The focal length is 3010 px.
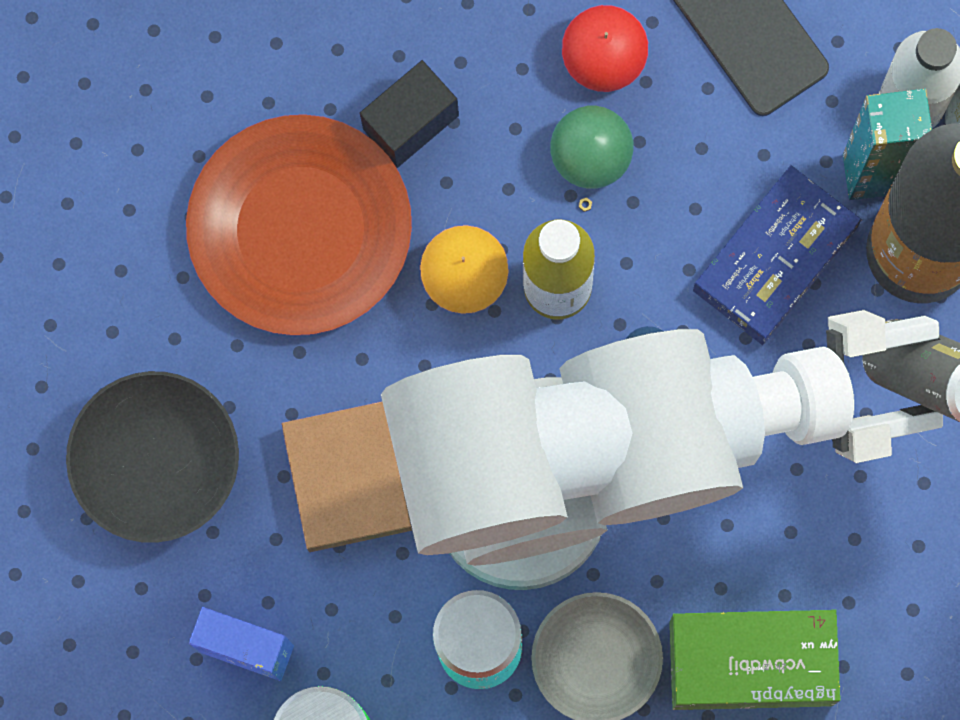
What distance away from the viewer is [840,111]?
8.031ft

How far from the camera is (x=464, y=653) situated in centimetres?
225.3

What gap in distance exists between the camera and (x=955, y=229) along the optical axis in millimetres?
2181

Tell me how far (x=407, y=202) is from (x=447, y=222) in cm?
4.0

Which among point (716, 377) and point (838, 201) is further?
point (838, 201)

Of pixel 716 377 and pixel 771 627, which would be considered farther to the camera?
pixel 771 627

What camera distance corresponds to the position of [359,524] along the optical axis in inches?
93.24

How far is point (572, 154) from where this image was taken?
2.384m

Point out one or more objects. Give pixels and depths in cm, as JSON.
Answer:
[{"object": "bowl", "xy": [597, 657], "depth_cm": 236.8}]

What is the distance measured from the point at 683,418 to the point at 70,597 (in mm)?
570

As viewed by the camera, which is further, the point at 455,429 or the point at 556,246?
the point at 556,246

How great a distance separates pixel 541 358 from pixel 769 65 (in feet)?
0.997

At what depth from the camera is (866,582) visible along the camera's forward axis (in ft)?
7.804

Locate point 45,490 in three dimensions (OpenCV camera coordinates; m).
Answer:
(-0.347, 0.104, 2.404)

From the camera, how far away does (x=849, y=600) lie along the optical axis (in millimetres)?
2376

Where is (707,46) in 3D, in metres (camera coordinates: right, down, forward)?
(0.185, -0.256, 2.454)

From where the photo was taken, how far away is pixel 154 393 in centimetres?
240.0

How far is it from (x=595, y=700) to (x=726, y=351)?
0.981 feet
